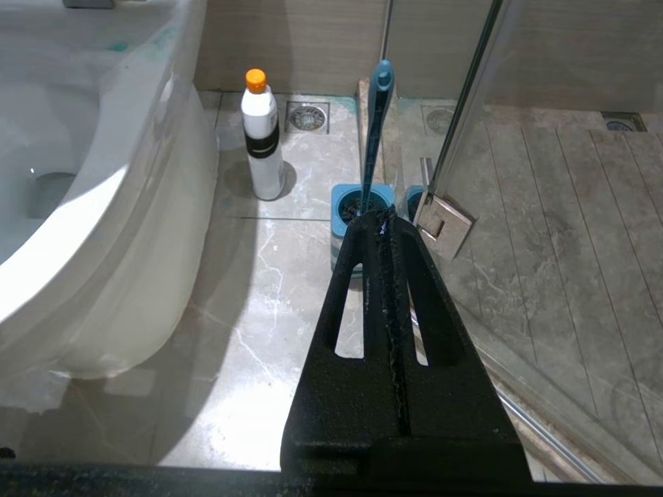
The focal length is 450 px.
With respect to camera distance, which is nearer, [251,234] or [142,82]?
[142,82]

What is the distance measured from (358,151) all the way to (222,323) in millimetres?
438

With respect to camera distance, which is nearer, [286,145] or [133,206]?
[133,206]

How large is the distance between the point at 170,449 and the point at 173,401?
0.067m

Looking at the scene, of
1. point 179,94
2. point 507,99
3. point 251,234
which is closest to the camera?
point 507,99

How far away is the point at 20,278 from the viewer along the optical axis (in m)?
0.343

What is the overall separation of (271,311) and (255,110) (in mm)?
324

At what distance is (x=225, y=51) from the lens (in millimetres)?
893

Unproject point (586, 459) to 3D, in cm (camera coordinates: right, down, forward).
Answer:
(35.3, 29.2, 60.1)

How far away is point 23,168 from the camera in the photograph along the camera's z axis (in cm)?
62.1

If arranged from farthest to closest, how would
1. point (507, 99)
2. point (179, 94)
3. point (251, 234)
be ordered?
point (251, 234)
point (179, 94)
point (507, 99)

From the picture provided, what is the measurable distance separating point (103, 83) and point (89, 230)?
0.593 feet

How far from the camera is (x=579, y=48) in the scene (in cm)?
29.1

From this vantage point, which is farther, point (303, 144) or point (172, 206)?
point (303, 144)

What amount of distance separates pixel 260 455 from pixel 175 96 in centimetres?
50.3

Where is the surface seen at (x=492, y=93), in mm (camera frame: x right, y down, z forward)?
(128, -124, 350)

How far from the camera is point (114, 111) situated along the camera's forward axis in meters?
0.437

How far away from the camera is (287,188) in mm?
863

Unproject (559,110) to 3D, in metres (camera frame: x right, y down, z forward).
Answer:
(0.171, -0.104, 0.327)

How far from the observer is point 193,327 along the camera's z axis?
722mm

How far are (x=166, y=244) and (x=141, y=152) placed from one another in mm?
235

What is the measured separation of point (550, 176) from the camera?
36.8 centimetres

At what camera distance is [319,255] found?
80.2cm
